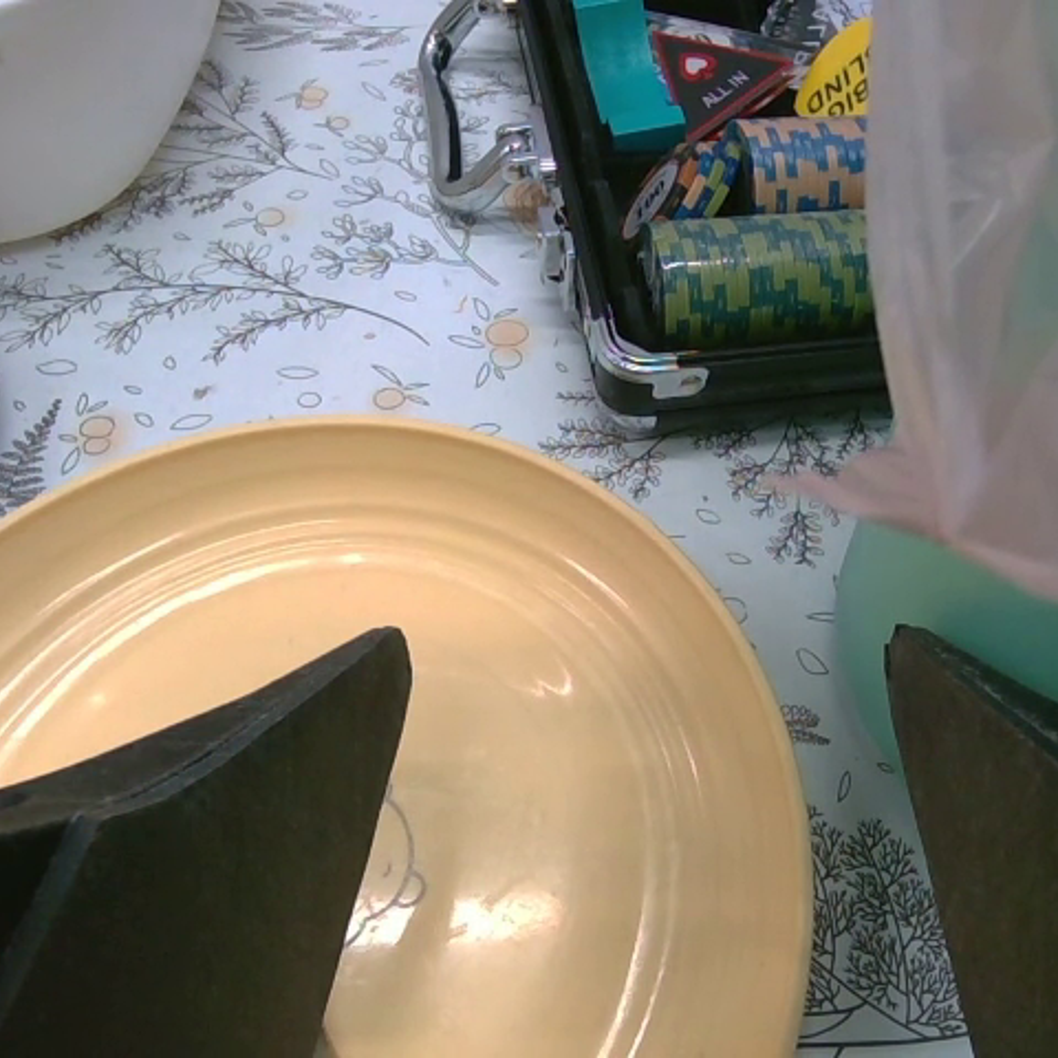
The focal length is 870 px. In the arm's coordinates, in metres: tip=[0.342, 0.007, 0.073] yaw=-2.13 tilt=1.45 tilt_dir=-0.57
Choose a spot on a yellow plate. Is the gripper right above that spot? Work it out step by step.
Yellow plate: pixel (587, 882)
Going straight down, the gripper lands at: (626, 754)
Error right in the image ≈ -0.007 m
Error up in the image ≈ -0.027 m
Image right, in the arm's axes = (cos(yaw), sin(yaw)) = (cos(-2.13), sin(-2.13)) = (-0.531, -0.848)
Image up, in the arm's axes = (-sin(yaw), cos(yaw)) = (0.848, -0.531)
Move = error right × image right + error up × image up = -0.007 × (-0.531, -0.848) + (-0.027) × (0.848, -0.531) = (-0.019, 0.020) m
Target = tip + move = (0.342, 0.007) + (-0.019, 0.020) = (0.323, 0.027) m
Length of the move = √((-0.019)² + 0.020²) = 0.028 m
Lined up (within 0.02 m)? 0.028 ≥ 0.02, so no
